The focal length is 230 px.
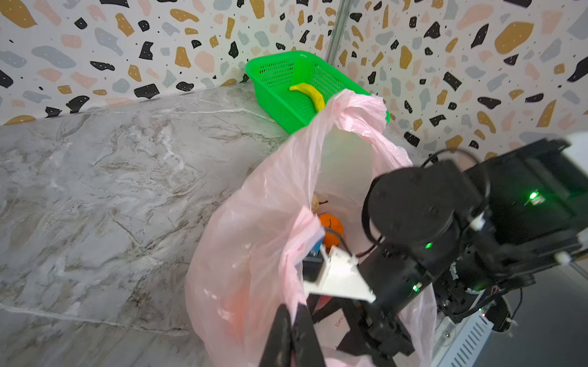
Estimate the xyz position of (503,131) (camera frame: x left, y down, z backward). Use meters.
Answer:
(-0.549, -0.128, -0.595)

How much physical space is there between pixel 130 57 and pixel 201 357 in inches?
24.67

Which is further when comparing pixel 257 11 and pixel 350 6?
pixel 350 6

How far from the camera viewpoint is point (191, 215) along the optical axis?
0.441m

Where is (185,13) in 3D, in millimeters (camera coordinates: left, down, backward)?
(263, -386, -570)

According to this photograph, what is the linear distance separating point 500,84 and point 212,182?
73.4cm

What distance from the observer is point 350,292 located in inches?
7.98

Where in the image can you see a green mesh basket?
(280, 93)

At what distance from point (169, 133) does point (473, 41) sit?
791mm

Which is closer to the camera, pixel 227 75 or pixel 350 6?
pixel 227 75

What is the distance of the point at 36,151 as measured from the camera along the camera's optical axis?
1.510 ft

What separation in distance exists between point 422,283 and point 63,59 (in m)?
0.747

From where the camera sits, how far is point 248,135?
0.603 m

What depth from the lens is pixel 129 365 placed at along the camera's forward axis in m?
0.298

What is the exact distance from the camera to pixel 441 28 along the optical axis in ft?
2.069

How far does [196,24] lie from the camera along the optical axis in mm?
599

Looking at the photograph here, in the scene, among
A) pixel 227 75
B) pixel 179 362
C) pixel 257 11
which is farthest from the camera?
pixel 227 75

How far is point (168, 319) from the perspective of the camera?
0.337 metres
